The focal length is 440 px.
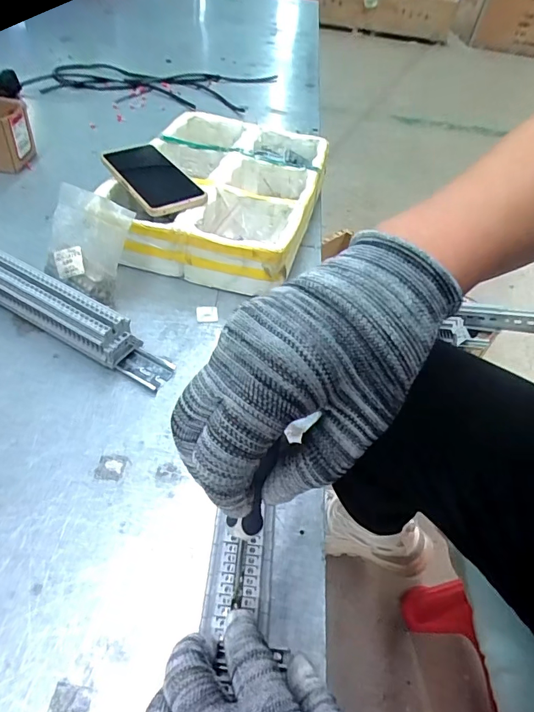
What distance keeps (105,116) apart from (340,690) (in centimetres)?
107.4

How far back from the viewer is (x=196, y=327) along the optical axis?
0.500 meters

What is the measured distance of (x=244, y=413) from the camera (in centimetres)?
15.7

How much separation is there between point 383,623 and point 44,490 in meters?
0.589

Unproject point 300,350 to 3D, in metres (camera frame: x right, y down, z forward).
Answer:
(0.012, -0.002, 0.158)

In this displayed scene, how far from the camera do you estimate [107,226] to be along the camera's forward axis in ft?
1.537

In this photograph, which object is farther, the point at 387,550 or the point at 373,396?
the point at 387,550

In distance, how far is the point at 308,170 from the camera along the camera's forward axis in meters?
0.626

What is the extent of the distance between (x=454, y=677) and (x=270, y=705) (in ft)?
2.081

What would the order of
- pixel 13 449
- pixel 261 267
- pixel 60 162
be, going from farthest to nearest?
pixel 60 162 > pixel 261 267 > pixel 13 449

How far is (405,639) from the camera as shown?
691 mm

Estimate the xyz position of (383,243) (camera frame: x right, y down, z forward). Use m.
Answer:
(0.052, -0.050, 0.195)

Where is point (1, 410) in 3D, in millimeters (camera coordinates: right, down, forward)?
(-245, 50, 406)

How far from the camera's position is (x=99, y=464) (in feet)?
1.248

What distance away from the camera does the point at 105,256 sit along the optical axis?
0.476 metres

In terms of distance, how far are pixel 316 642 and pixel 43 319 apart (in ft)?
1.256

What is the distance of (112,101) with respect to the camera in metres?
0.934

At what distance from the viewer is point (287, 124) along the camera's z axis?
0.956 meters

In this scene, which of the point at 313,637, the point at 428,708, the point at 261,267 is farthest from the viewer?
the point at 428,708

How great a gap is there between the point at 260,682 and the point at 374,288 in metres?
0.189

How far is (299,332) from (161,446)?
0.272m

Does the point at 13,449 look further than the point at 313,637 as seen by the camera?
Yes

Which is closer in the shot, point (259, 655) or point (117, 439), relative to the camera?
point (259, 655)
